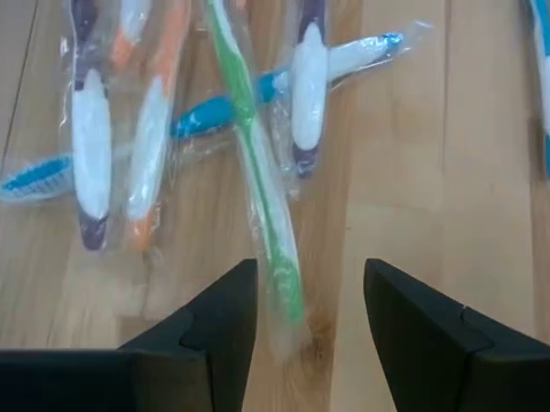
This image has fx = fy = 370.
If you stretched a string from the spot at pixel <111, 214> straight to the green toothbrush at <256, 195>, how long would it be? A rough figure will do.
6 cm
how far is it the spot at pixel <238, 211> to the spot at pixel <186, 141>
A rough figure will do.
4 cm
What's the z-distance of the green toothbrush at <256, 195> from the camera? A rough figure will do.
16 cm
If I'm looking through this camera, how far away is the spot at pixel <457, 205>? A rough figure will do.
16 cm
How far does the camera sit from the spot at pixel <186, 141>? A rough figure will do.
16 cm
